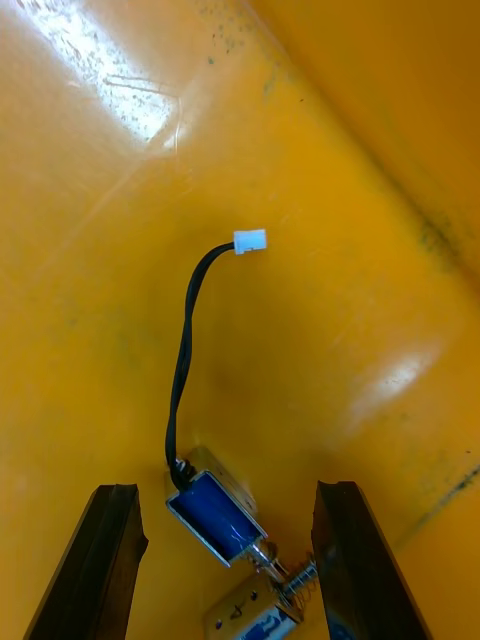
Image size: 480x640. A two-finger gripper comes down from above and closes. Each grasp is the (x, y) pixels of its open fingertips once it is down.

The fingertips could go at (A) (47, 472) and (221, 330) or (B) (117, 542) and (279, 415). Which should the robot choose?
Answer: B

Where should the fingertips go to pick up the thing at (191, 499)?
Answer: [[159, 527], [260, 453]]

